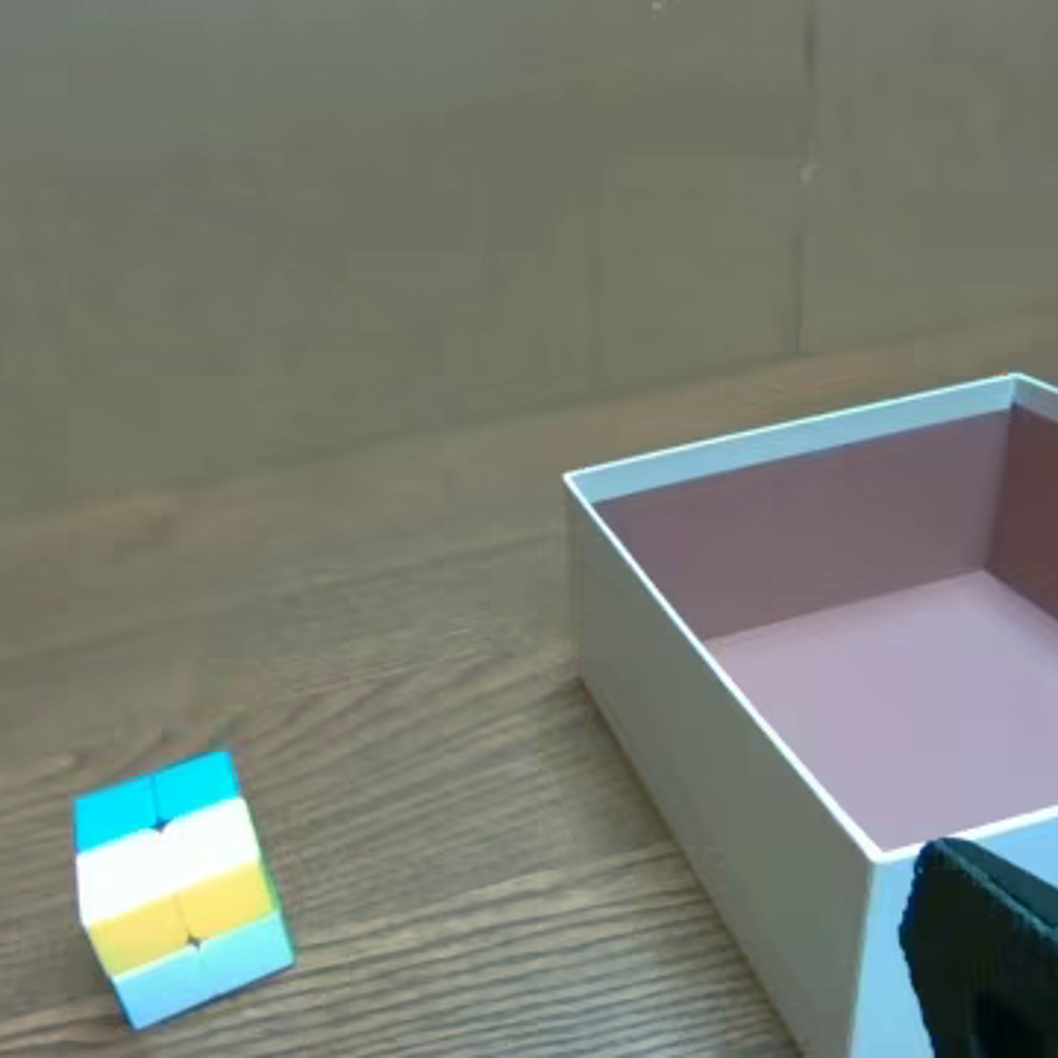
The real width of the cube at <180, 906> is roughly 4.9 cm.
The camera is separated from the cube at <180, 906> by 25.9 cm.
